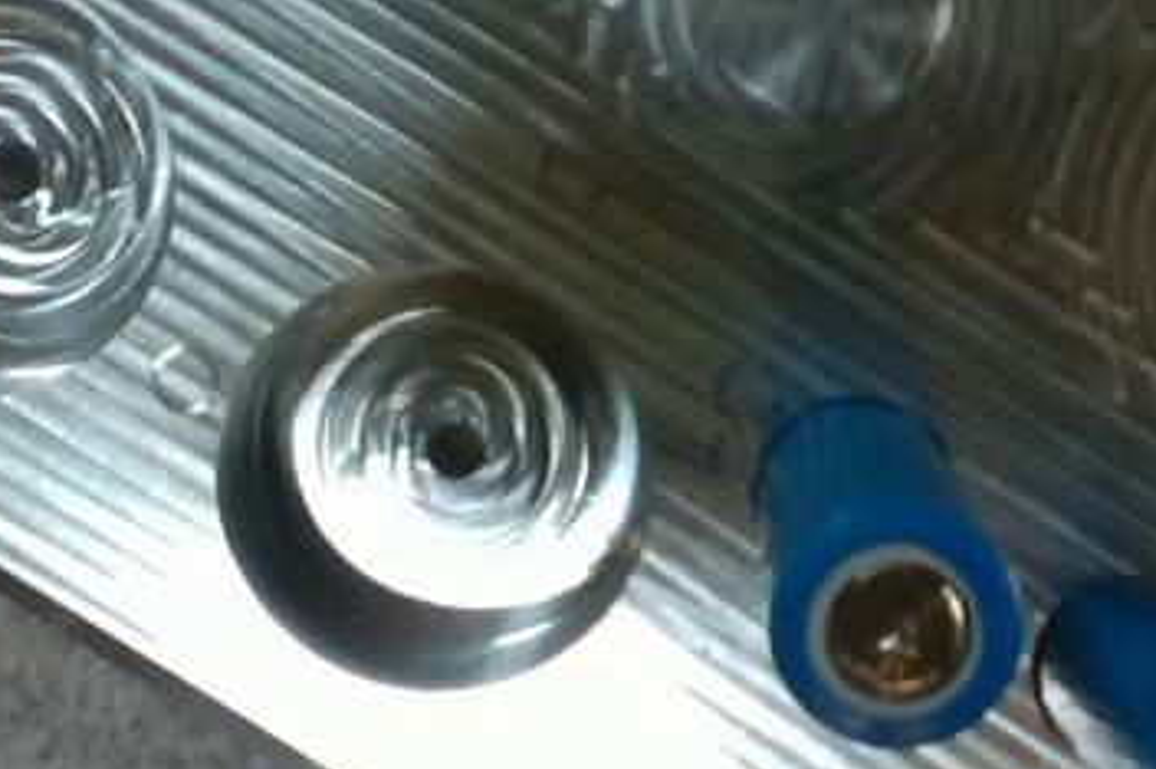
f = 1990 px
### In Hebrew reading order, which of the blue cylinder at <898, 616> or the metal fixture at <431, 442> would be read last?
the metal fixture

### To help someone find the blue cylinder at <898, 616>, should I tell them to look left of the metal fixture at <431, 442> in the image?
no

